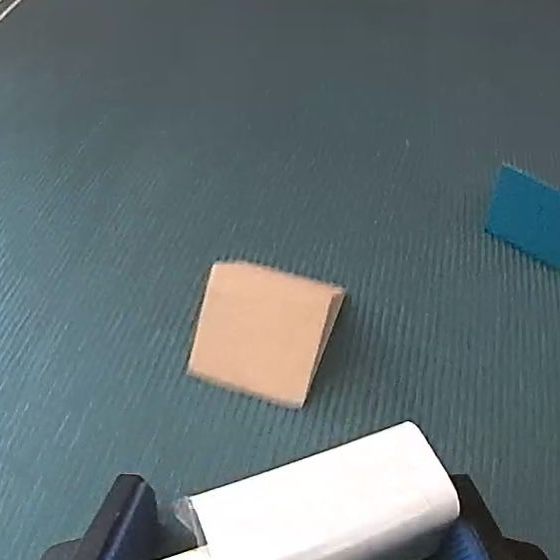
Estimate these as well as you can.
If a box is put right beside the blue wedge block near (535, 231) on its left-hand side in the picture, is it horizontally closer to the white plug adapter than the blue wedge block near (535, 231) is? Yes.
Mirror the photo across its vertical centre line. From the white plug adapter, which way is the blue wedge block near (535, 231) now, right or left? Left.
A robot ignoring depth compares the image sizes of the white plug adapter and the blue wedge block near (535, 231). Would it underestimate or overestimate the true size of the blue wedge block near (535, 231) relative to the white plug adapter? Underestimate.
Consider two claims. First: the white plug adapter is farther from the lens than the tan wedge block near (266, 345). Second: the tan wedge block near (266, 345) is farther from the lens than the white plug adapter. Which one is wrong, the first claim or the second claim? The first claim.
